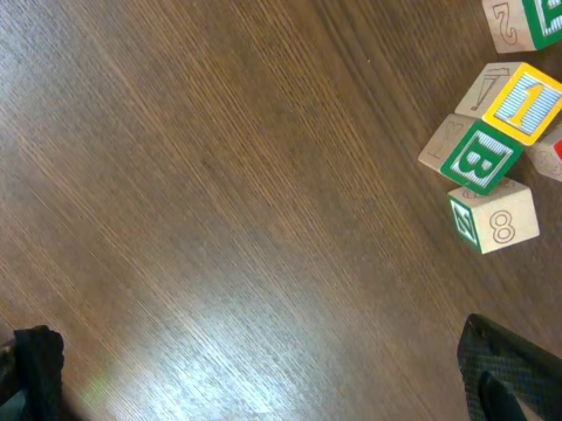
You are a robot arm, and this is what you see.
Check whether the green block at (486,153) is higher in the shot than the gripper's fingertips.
Yes.
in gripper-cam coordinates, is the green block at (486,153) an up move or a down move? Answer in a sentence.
Go up to aim at the green block at (486,153).
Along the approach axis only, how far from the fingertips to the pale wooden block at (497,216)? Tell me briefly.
4.2 inches along the approach axis.
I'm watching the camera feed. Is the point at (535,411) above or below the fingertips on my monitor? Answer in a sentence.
In the shot, the point at (535,411) is below the fingertips.
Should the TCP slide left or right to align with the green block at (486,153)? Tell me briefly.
Right.
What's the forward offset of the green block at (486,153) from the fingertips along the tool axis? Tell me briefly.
About 4.4 inches.
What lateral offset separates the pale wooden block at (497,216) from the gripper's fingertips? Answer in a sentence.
It comes to 5.2 inches right.
